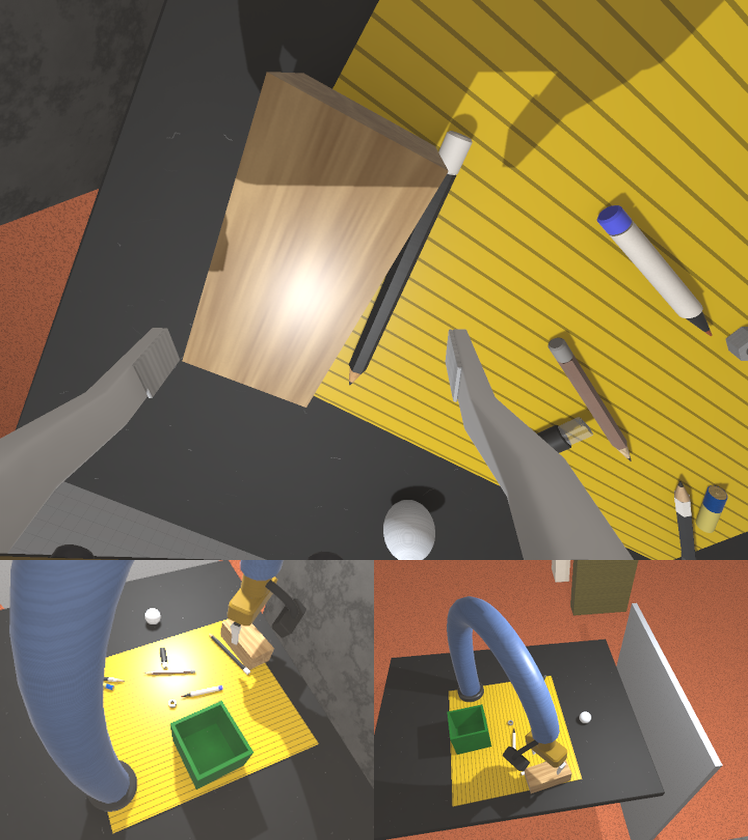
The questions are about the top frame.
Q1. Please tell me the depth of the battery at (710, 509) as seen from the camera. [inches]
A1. 9.8 in.

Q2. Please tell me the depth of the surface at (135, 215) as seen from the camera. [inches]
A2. 6.9 in.

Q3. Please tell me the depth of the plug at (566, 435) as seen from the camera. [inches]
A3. 8.6 in.

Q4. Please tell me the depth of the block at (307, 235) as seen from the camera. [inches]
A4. 4.8 in.

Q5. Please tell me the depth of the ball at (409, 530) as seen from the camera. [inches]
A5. 10.1 in.

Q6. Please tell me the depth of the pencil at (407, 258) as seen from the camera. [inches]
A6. 6.4 in.

